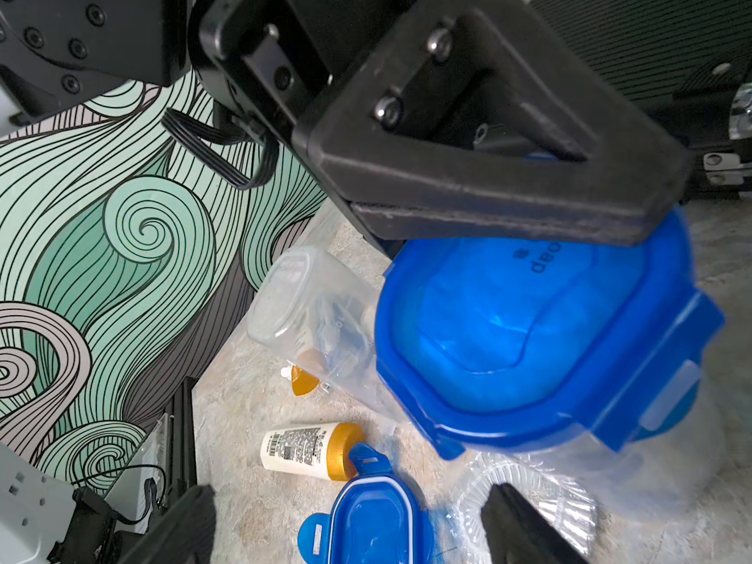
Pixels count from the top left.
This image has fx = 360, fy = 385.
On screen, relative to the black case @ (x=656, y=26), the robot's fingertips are lower.
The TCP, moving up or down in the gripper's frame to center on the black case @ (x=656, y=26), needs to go 13 cm up.
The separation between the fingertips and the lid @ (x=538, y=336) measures 6 cm.
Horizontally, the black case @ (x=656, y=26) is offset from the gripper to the right.
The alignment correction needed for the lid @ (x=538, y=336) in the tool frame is 5 cm right and 4 cm up.
